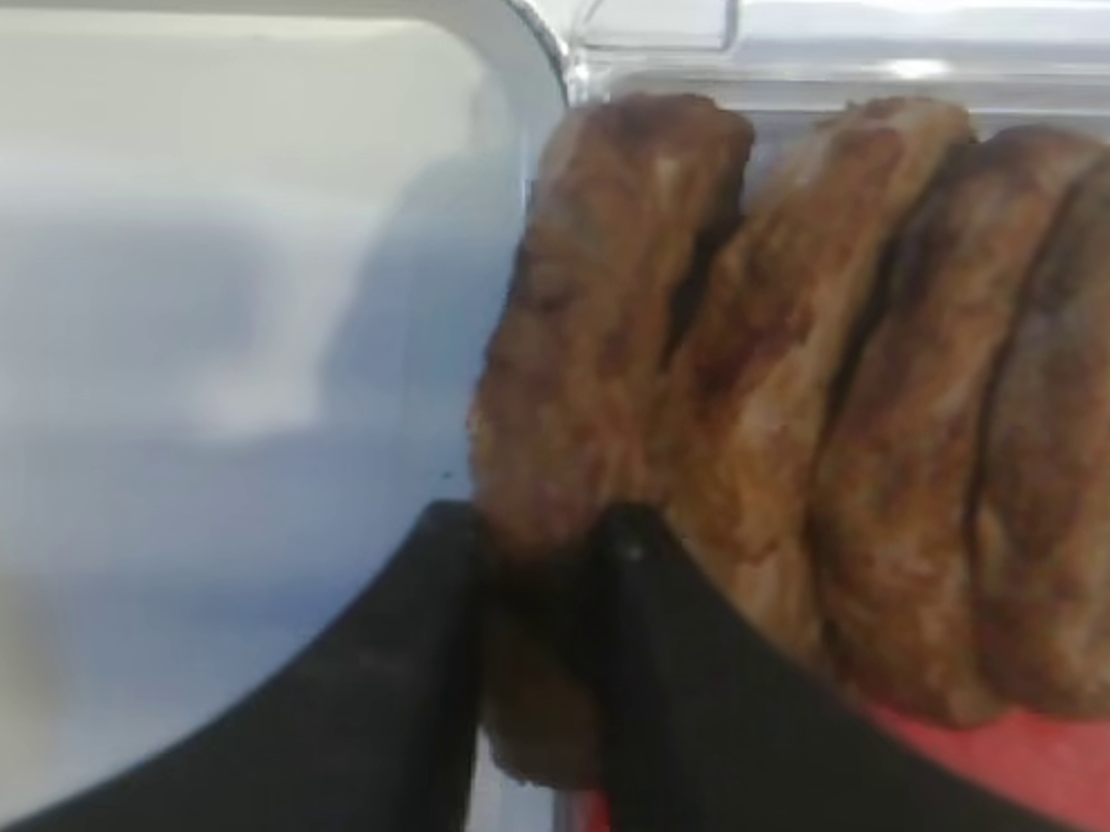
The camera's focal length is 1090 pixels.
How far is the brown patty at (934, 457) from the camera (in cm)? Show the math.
Real span ≈ 8.0 cm
Endpoints: (890, 704), (992, 139)
Span in pixels = √((992 - 890)² + (704 - 139)²) = 574 px
Depth = focal length × real span / span in pixels = 1090 × 8.0 / 574 = 15.2 cm
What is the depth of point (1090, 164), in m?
0.145
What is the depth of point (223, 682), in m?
0.213
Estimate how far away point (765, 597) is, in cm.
14.0
